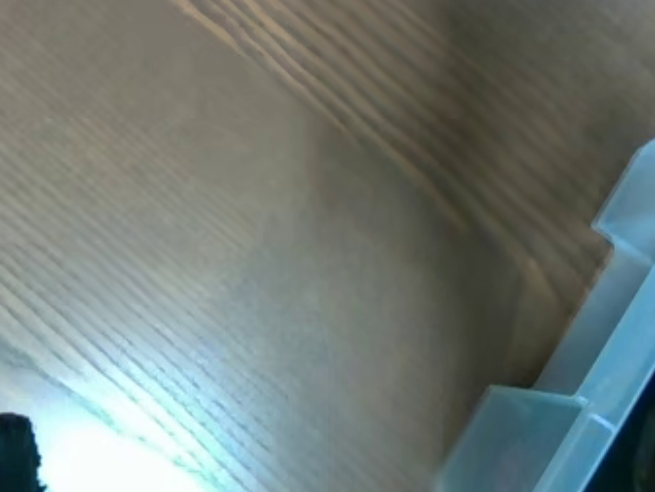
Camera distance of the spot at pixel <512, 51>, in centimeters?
35.0 centimeters
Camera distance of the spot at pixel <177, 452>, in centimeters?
32.1 centimeters
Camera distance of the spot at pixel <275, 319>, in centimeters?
32.9 centimeters
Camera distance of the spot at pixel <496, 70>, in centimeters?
34.8 centimeters
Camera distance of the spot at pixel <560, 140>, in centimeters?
34.9 centimeters
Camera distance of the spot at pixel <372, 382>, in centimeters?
33.2 centimeters
